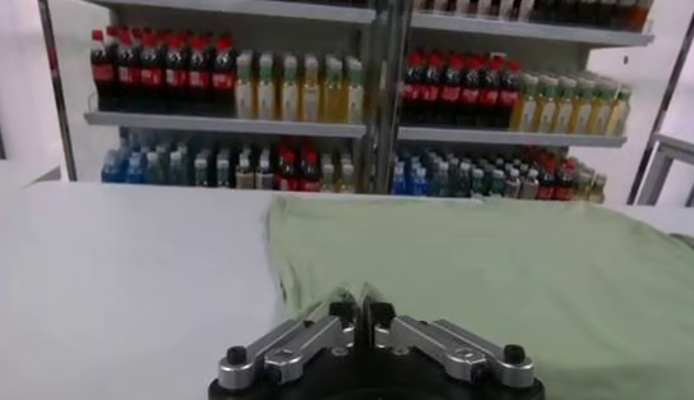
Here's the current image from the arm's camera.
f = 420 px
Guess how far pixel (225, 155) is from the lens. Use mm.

1482mm

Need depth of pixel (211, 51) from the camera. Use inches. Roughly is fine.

52in

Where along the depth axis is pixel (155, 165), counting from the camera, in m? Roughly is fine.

1.36m

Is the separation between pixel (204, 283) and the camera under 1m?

yes

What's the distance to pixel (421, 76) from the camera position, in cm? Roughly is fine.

141cm

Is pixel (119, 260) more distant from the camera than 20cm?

yes

